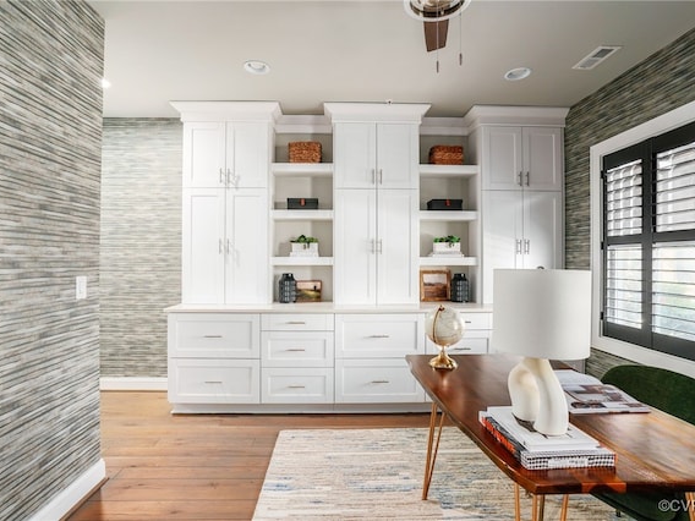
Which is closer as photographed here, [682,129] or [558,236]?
[682,129]

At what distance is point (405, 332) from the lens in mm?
3335

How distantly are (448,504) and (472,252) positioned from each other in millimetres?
2303

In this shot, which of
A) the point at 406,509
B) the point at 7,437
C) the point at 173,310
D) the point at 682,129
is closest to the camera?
the point at 7,437

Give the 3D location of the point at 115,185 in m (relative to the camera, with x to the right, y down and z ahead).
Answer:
(-2.21, -0.72, 3.85)

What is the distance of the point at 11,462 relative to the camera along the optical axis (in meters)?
1.64

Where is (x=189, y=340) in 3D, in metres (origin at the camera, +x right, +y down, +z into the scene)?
(-1.28, 0.65, 3.28)

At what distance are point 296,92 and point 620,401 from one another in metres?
2.96

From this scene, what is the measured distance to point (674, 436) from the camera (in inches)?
48.8

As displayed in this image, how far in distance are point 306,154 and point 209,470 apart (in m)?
2.57

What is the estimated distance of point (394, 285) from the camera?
3576 millimetres

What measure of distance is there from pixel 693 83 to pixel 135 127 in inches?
170

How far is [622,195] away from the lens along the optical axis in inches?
119

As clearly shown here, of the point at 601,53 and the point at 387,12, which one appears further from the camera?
the point at 601,53

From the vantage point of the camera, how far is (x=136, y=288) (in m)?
3.86

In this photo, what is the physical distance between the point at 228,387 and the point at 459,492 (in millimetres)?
1928

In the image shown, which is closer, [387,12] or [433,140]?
[387,12]

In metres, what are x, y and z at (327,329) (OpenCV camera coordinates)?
(-0.16, 0.56, 3.30)

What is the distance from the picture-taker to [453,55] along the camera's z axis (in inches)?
106

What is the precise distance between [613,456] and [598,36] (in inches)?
98.4

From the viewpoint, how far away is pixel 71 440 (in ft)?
6.69

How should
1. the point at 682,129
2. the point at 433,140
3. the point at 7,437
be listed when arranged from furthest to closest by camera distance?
the point at 433,140 → the point at 682,129 → the point at 7,437

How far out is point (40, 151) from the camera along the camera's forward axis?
1.81m
